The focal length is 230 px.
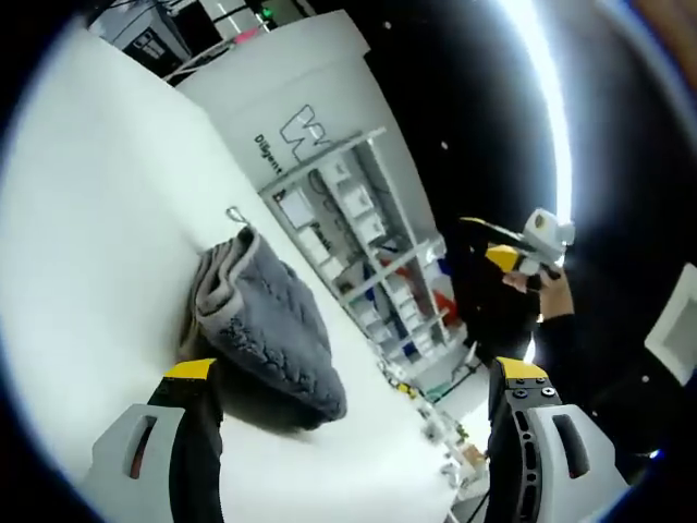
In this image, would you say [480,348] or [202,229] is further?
[480,348]

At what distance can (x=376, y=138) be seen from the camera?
2650mm

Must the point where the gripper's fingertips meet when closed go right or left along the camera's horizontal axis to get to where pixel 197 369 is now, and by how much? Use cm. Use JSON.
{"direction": "left", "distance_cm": 7.1}

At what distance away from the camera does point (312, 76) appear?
1970 mm

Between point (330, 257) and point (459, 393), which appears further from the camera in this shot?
point (459, 393)

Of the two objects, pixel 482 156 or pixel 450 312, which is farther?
pixel 450 312

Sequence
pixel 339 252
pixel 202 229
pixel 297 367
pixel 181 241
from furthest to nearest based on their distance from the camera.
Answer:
pixel 339 252 > pixel 202 229 > pixel 181 241 > pixel 297 367

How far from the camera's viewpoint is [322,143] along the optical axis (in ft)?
8.014

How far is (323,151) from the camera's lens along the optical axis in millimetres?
2493

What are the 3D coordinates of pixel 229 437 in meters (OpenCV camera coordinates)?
(-0.078, 0.113, 0.098)

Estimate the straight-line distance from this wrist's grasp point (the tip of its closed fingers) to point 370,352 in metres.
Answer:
1.151

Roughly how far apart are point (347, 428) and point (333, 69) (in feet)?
9.897

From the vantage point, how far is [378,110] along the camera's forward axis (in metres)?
2.485

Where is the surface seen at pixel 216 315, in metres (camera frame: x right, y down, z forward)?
(-0.075, 0.030, 0.108)

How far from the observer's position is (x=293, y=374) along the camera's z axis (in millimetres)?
136

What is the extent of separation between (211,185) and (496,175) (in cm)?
266.1

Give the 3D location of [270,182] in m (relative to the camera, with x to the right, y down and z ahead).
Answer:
(-0.931, -0.882, 2.416)

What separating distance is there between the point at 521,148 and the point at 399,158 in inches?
65.27

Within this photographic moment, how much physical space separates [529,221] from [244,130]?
2618 mm

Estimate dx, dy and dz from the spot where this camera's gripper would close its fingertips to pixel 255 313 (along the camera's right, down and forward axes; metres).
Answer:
(-0.060, -0.016, 0.014)

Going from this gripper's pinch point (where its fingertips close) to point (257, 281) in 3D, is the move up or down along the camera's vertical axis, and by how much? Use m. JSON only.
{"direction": "up", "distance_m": 0.032}

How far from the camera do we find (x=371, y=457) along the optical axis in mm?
248

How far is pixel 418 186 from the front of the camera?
3189 millimetres

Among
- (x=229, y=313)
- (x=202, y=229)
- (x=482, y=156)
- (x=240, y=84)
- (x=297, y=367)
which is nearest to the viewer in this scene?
(x=229, y=313)

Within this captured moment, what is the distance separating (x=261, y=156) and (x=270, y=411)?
8.597 feet

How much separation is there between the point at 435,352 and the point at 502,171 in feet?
12.395

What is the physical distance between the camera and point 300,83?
196.5cm
